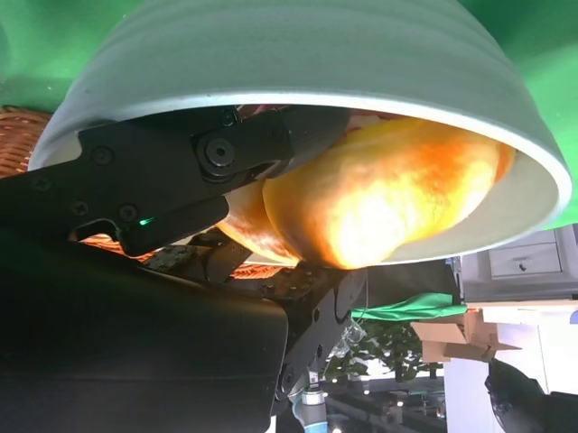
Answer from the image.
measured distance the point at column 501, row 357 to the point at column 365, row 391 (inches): 157
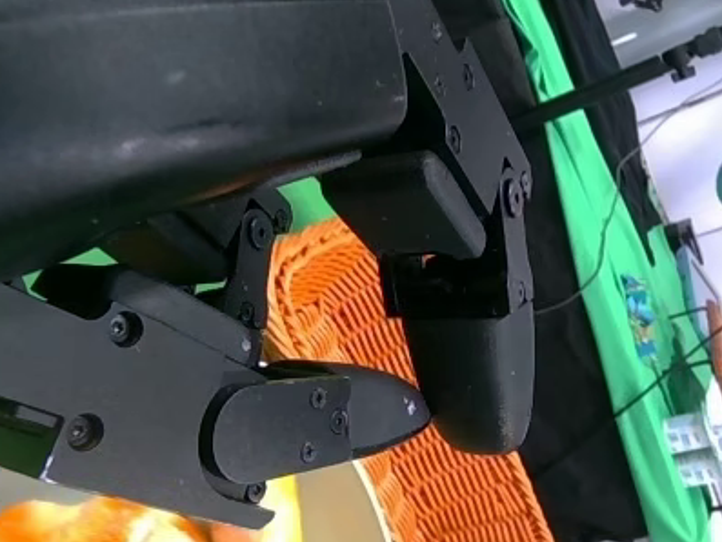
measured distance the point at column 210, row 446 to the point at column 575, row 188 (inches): 36
